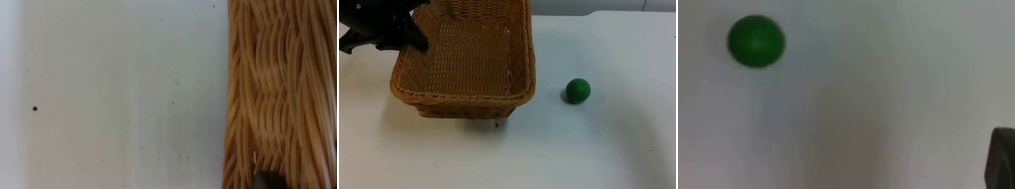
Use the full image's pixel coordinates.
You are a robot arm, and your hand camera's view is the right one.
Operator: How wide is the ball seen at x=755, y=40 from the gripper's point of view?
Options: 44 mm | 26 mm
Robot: 44 mm
